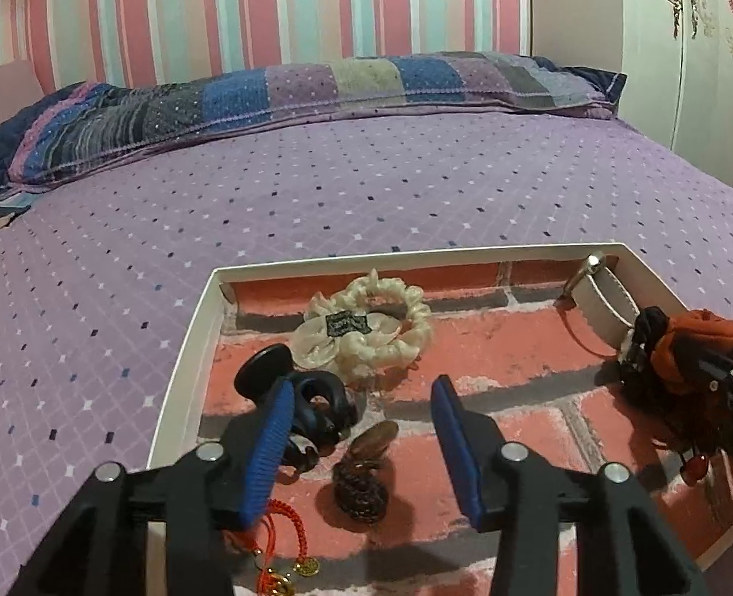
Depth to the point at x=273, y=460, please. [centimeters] Close to 8.3 centimeters.
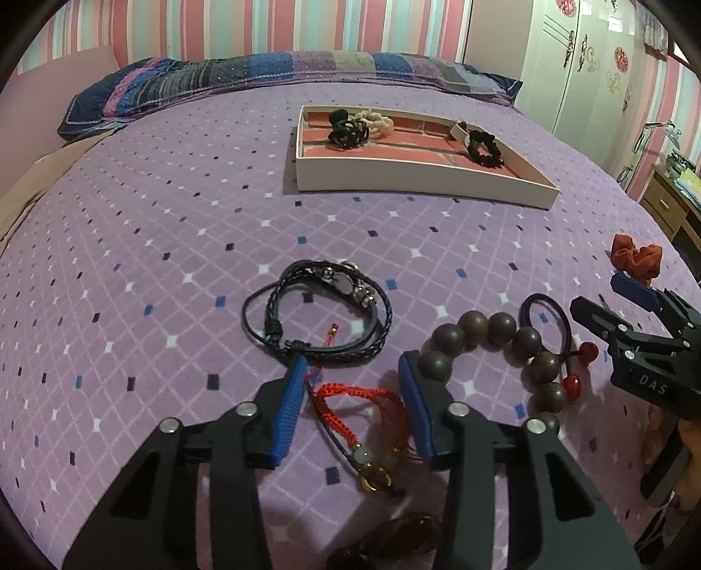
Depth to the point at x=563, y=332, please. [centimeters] Close to 14.9 centimeters.
